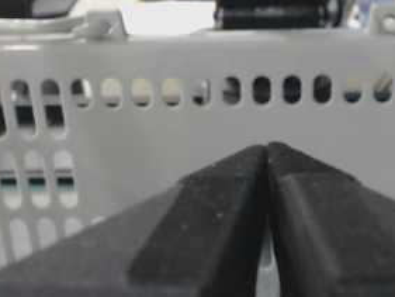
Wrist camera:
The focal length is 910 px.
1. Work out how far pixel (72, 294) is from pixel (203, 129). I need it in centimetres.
Approximately 40.1 centimetres.
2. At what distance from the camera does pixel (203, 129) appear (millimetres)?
The camera is 488 millimetres from pixel (203, 129).
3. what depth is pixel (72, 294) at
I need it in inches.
I'd estimate 3.5 inches.
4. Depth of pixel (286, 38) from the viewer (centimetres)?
46.4 centimetres or so.
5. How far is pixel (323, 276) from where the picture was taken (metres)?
Roughly 0.099 metres.
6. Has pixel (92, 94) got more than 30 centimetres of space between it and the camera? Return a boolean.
true
